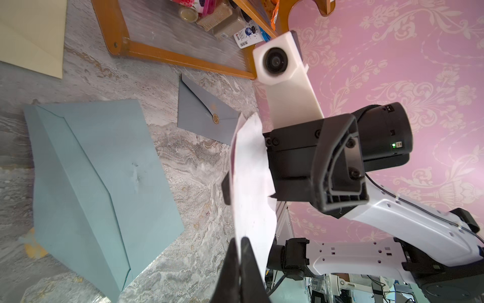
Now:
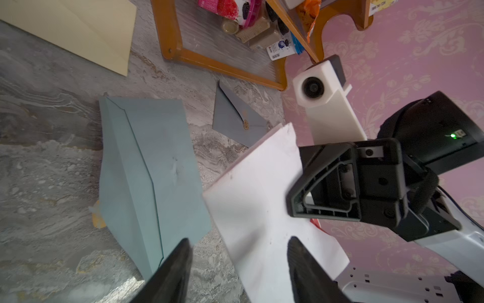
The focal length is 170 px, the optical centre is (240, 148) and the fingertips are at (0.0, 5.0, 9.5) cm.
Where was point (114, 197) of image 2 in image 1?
[57, 218]
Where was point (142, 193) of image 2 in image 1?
[96, 207]
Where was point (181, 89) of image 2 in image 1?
[136, 87]
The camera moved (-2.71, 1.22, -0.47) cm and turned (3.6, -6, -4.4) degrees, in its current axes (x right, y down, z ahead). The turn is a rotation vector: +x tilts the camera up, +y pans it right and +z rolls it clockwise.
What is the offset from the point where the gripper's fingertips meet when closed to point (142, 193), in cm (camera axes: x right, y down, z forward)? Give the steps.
In image 1: (96, 207)
Lens distortion: small
Without the rotation = (96, 207) rotated by (-3.6, 6, 4.4) degrees = (118, 204)
Parallax in x = 118 - 142 = -24 px
Pixels from centre = 118 - 240 = -122 px
Depth = (focal length · move right - pixels from centre · move ahead) / parallax = (170 · (-2.71) - (-122) · (-0.47)) / (-24) = (-460.7 - 57.34) / (-24) = -518.04 / (-24) = 21.6 cm
Right of the camera ≈ -12.5 cm
Down from the camera ≈ 5.3 cm
Offset = (right, down, depth) - fingertips = (-12.5, 5.3, 21.6) - (0.0, 5.0, 9.5) = (-12.5, 0.3, 12.1) cm
If I closed now, would that point be between the fingertips? no
